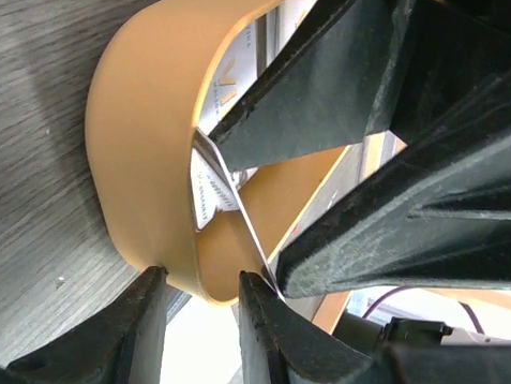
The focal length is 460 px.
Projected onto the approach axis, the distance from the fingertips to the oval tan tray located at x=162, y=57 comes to 2.7cm.
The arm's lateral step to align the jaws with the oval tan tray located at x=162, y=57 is 0.9cm to the left.
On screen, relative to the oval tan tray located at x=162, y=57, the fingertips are lower.
